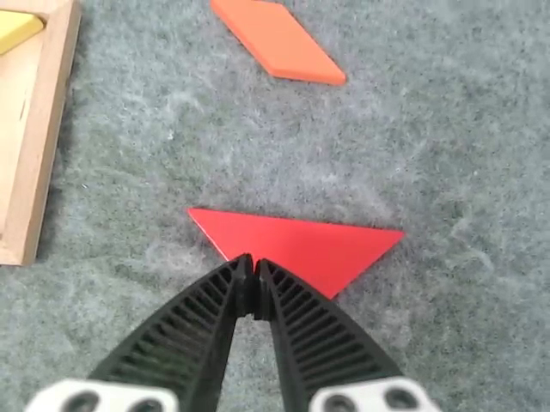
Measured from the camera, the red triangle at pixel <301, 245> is 16.7 cm away.
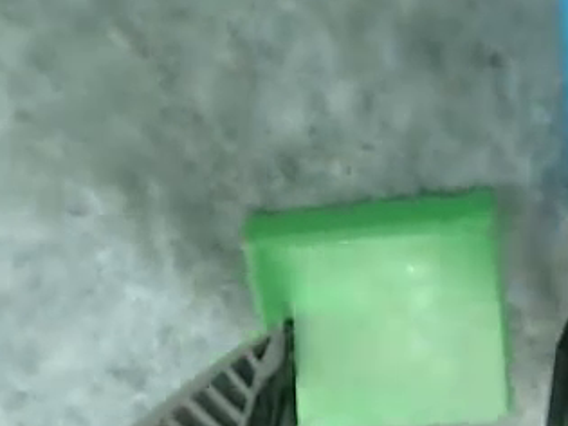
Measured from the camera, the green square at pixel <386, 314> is 11.2 cm away.
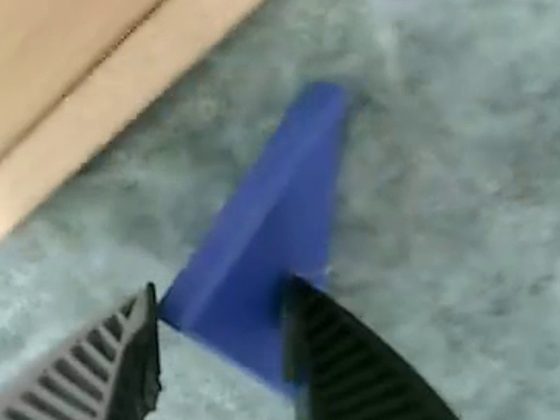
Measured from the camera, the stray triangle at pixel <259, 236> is 11.8 cm away.
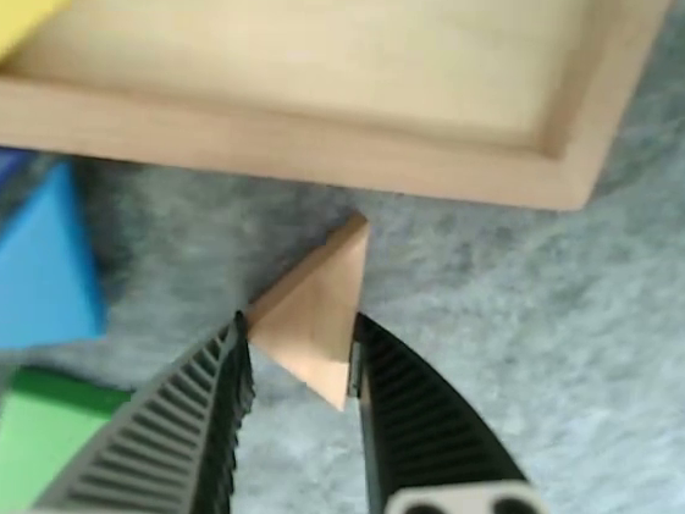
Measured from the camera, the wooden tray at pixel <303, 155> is 9.3 cm away.
